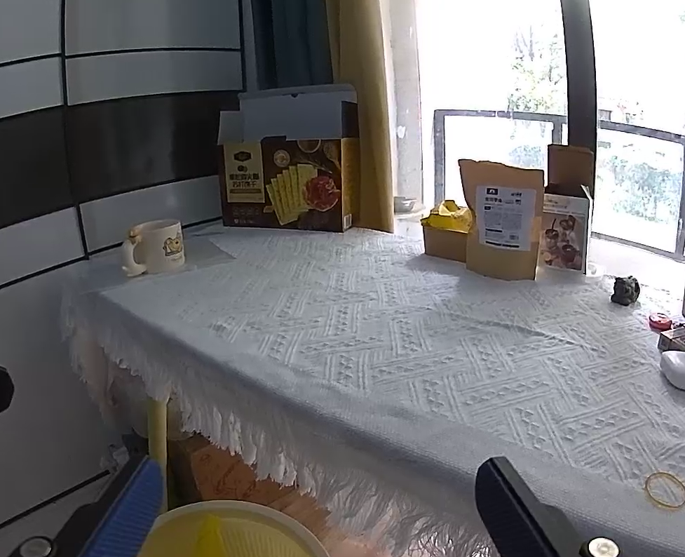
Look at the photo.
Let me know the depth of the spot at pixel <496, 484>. I'd say 9.6 cm.
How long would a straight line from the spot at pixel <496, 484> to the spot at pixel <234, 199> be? 103.2 cm
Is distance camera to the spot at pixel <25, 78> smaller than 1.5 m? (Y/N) Y
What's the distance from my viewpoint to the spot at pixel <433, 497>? Maybe 27.7 cm.
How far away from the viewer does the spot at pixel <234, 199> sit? Around 104.8 cm.
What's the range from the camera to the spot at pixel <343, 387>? 37.7 cm or so.
